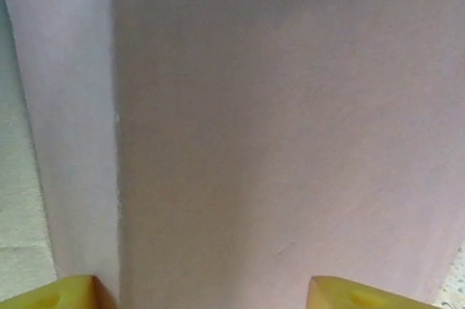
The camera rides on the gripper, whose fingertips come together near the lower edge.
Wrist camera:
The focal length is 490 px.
In gripper coordinates, how is the paper box located at (284, 60) offset from the fingertips? Answer: 1.1 cm to the right, 4.8 cm up and 0.1 cm forward.
